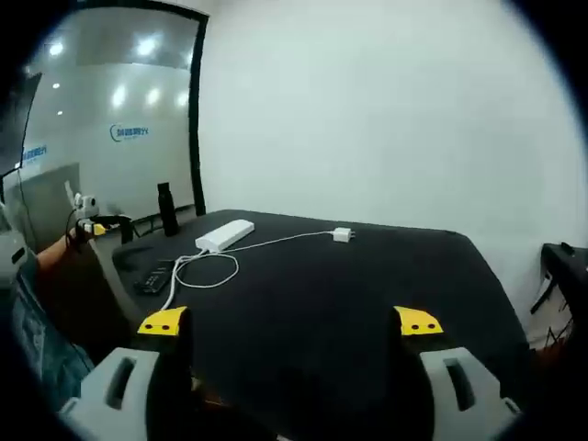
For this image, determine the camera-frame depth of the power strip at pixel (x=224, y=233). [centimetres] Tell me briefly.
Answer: 58.4 cm.
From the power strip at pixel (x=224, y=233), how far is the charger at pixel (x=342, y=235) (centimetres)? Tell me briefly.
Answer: approx 35.8 cm
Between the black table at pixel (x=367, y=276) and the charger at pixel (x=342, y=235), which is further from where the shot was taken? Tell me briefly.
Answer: The farther one is the charger.
